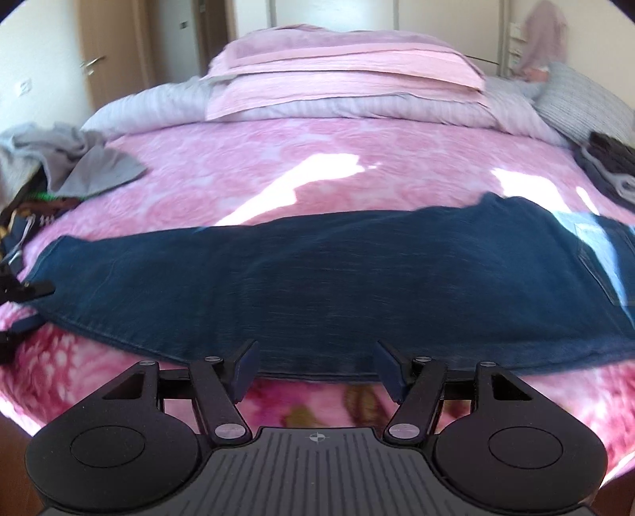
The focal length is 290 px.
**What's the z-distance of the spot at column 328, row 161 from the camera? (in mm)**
484

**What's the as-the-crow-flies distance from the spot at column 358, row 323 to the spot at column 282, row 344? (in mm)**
53

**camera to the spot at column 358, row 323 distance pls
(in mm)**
201

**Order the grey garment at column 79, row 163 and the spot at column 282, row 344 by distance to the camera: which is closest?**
spot at column 282, row 344

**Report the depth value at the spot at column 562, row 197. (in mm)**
397

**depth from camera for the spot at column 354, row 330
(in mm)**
197

